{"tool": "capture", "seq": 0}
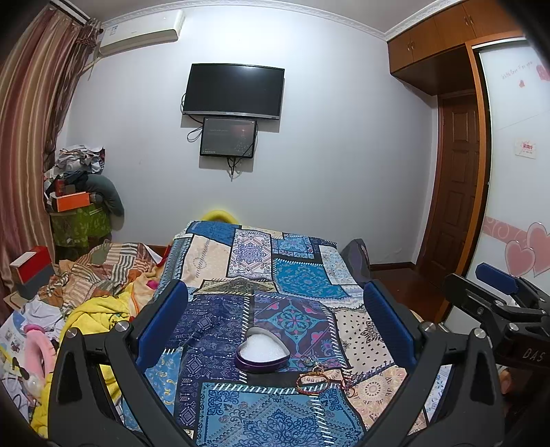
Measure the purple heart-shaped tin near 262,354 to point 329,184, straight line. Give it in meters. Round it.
Approximately 1.6 metres.
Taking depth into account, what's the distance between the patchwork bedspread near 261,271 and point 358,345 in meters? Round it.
It comes to 0.5 metres.
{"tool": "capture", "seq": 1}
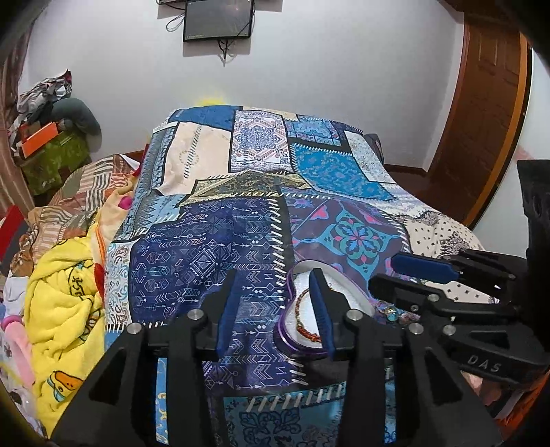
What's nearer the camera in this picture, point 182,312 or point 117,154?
The nearer one is point 182,312.
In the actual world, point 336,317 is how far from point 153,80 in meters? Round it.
About 1.5 metres, straight-line.
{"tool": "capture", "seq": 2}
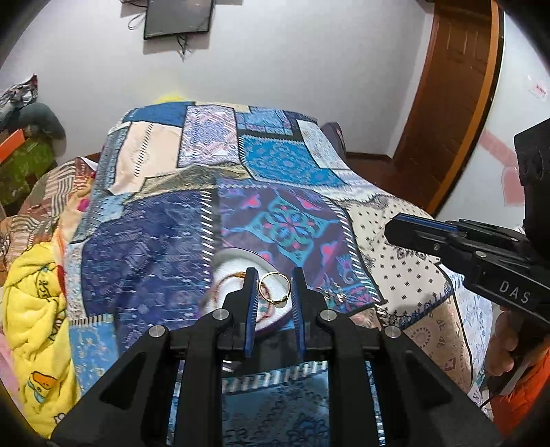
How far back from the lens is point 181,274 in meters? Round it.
I'd estimate 0.2 metres.
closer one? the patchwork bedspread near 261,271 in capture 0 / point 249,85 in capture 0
The patchwork bedspread near 261,271 in capture 0 sits closer.
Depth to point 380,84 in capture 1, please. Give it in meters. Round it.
I'd say 1.2 metres.
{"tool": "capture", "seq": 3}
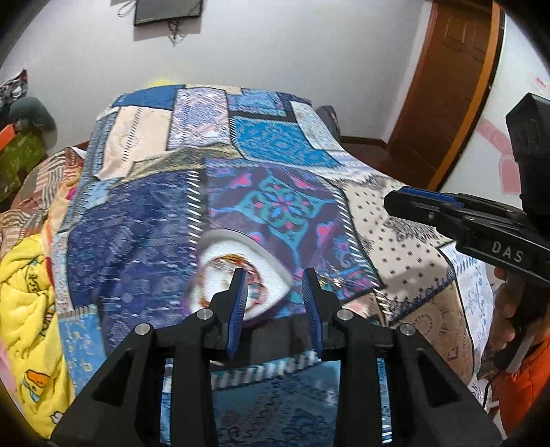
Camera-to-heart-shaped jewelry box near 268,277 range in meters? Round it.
It's about 0.2 metres away.
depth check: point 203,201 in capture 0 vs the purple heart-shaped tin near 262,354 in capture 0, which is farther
Point 203,201 in capture 0 is the more distant one.
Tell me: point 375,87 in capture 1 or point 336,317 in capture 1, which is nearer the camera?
That would be point 336,317 in capture 1.
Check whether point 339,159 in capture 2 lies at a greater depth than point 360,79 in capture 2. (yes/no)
no
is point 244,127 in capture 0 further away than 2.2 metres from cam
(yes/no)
no
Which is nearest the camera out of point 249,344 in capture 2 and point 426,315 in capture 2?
Point 249,344 in capture 2 is in front.
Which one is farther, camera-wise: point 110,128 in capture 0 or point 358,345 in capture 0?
Probably point 110,128 in capture 0.
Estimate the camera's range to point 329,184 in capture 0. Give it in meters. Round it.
Around 1.7 metres.
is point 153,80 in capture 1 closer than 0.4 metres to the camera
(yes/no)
no
